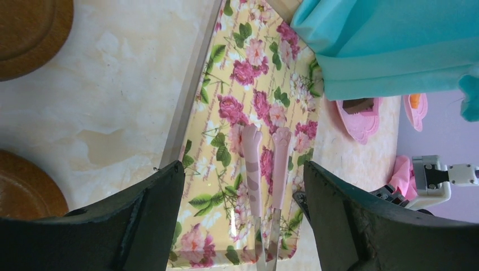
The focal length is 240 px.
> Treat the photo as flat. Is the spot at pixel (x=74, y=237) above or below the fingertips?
below
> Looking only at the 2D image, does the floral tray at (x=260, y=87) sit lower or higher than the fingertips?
higher
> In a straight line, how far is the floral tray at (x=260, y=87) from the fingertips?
approximately 0.17 metres
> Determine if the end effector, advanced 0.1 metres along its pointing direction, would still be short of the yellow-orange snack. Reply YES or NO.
YES
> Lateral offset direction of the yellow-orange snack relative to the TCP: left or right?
right
